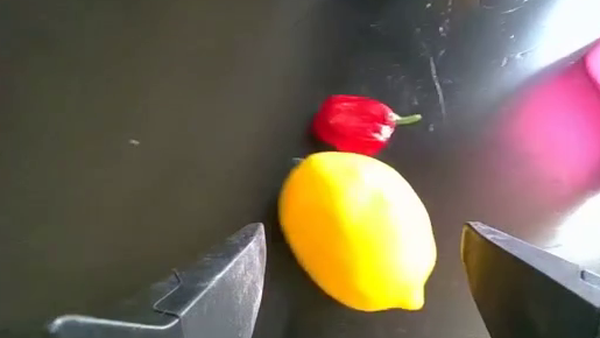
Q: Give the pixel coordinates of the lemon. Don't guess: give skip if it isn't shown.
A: 358,232
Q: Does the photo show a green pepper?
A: no
